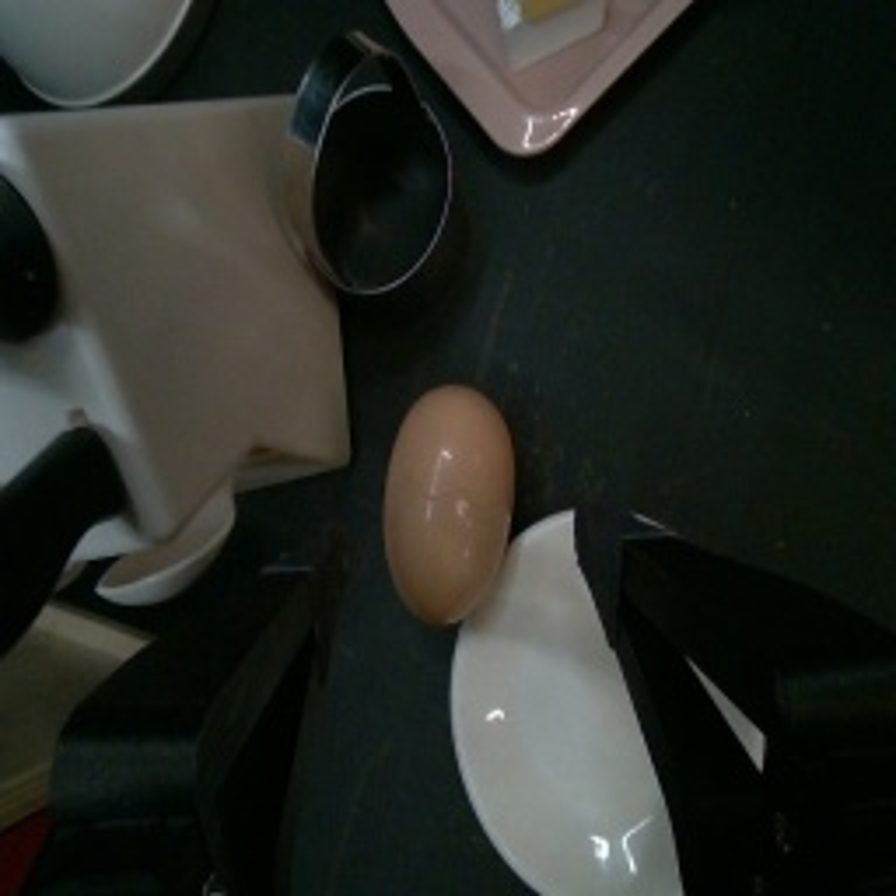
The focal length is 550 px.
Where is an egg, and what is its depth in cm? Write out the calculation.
Location: (449, 502)
Edge pixels: (383, 505), (512, 505)
Size in pixels = 512 - 383 = 129 px
Real size ~ 4.5 cm
Distance = focal length * real size / size in pixels = 550 * 4.5 / 129 = 19.2 cm
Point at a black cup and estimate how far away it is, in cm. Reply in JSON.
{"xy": [365, 169], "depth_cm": 24.9}
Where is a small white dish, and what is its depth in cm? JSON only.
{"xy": [579, 708], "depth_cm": 19.5}
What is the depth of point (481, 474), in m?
0.186
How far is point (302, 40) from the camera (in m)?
0.269
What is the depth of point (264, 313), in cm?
17.8
